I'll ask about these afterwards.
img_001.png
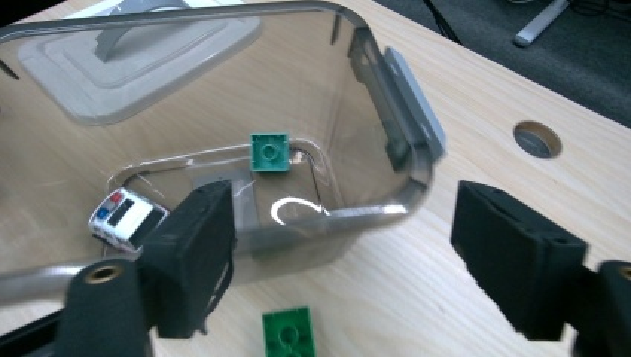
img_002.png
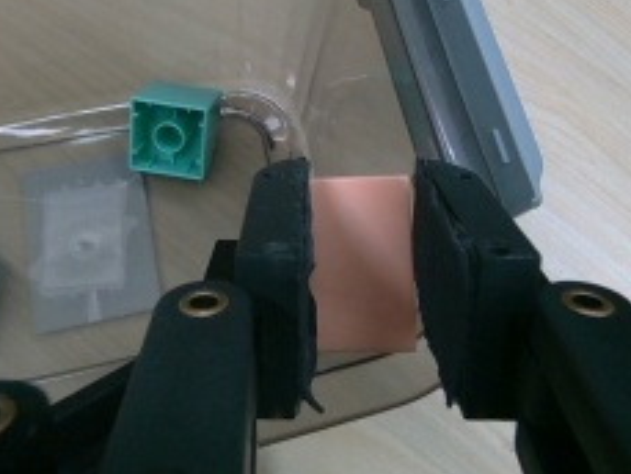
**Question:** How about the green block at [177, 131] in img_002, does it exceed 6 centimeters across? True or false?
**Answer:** False

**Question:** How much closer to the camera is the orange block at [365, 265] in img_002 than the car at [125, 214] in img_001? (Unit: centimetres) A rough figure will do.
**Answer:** 12

